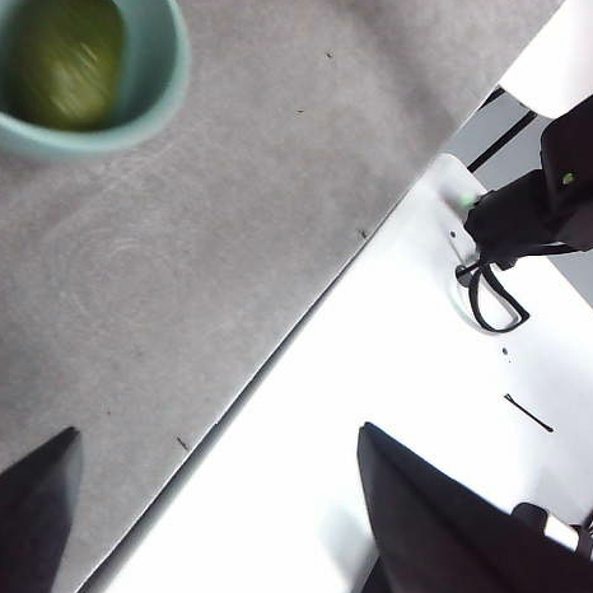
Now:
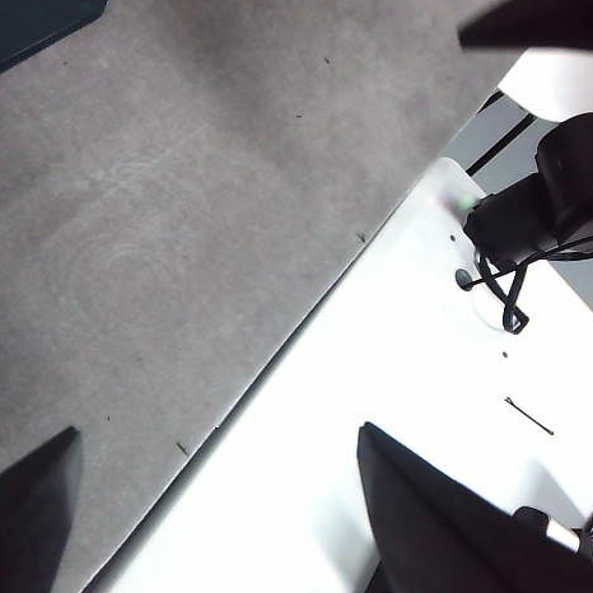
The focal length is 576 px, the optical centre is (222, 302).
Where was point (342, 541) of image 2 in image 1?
[342, 538]
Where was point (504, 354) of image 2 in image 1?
[504, 351]
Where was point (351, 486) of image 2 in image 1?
[351, 482]
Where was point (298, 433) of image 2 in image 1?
[298, 428]
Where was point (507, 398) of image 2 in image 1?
[506, 395]
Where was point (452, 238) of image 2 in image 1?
[452, 234]
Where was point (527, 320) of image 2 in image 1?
[527, 315]
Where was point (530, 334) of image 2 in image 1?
[529, 330]
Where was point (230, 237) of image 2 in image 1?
[231, 232]
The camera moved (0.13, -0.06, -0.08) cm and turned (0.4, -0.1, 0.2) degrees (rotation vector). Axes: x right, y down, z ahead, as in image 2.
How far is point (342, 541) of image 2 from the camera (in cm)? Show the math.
Match in image 1: (342, 538)
Lens distortion: small
Corrected for the turn = (342, 538) rotated by (-0.4, 0.1, -0.2) degrees = (344, 542)
Disparity in x = 344 - 342 = 2 px, too small to triangulate
Depth ≈ 35.5 cm
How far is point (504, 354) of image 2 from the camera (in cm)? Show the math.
Match in image 1: (504, 351)
Lens distortion: small
Corrected for the turn = (504, 351) rotated by (-0.4, 0.1, -0.2) degrees = (506, 354)
Disparity in x = 506 - 504 = 2 px, too small to triangulate
Depth ≈ 47.7 cm
